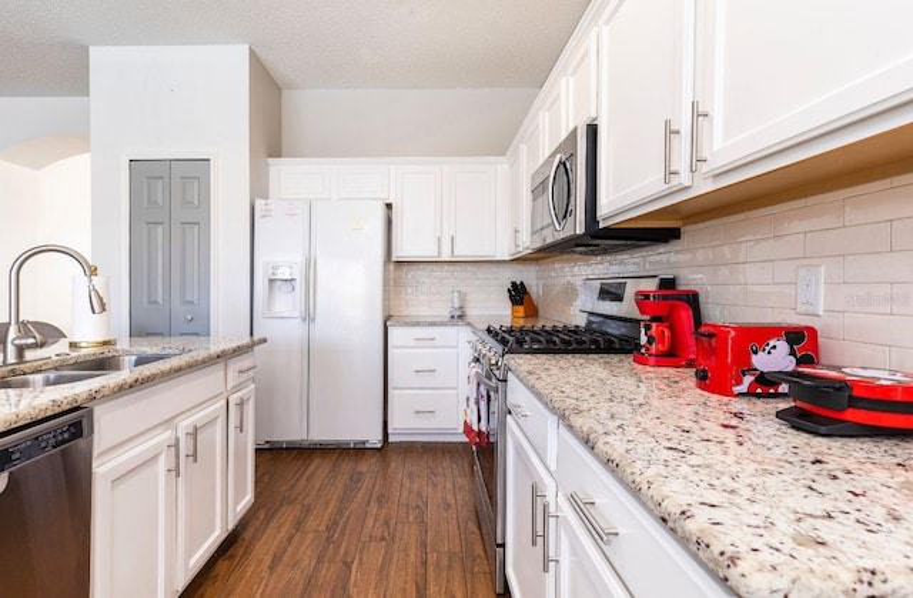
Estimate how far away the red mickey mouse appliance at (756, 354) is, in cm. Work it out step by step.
Edges: (696, 359), (820, 359)
Real size ≈ 27.8 cm
Size in the image = 820 - 696 = 124 px
Focal length ≈ 490 px
Distance from the camera = focal length × real size / size in the image = 490 × 27.8 / 124 = 109.9 cm
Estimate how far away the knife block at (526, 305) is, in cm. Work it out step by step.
Edges: (510, 308), (537, 308)
Real size ≈ 21.7 cm
Size in the image = 537 - 510 = 27 px
Distance from the camera = focal length × real size / size in the image = 490 × 21.7 / 27 = 393.8 cm
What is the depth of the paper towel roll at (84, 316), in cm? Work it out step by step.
Edges: (93, 275), (93, 347)
Real size ≈ 26.0 cm
Size in the image = 347 - 275 = 72 px
Distance from the camera = focal length × real size / size in the image = 490 × 26.0 / 72 = 176.9 cm
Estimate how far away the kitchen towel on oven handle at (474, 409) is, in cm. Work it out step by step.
Edges: (475, 362), (475, 446)
Real size ≈ 37.6 cm
Size in the image = 446 - 362 = 84 px
Distance from the camera = focal length × real size / size in the image = 490 × 37.6 / 84 = 219.3 cm
